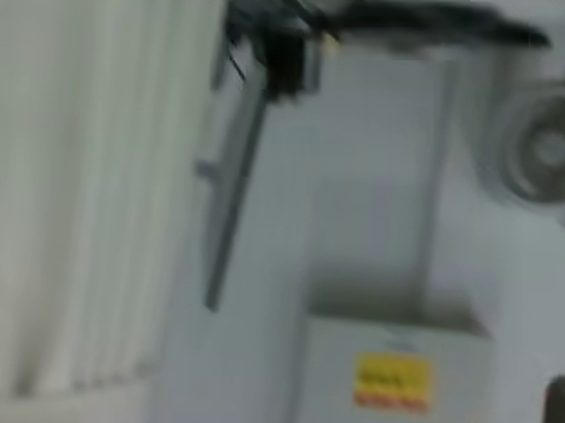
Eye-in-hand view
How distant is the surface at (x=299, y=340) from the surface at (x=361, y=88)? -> Around 0.69 metres, point to point.
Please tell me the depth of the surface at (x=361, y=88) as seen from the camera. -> About 2.91 metres from the camera.
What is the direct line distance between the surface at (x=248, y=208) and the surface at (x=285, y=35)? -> The distance is about 1.01 metres.
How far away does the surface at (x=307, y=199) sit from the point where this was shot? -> I'd estimate 2.95 metres.
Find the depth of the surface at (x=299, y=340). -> Roughly 2.97 metres from the viewpoint.
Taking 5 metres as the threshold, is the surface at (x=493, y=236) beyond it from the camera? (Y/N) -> N.
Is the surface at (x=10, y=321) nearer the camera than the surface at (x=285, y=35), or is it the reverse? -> The surface at (x=10, y=321) is the nearer one.
